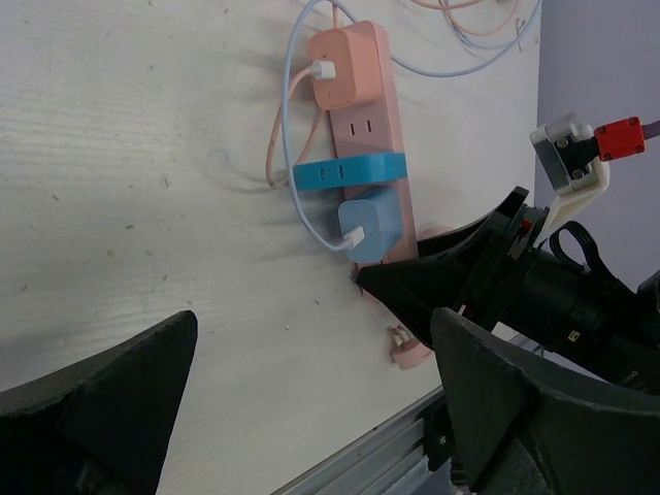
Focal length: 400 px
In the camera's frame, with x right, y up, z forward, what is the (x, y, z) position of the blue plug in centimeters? [0.9, 5.0, 25.1]
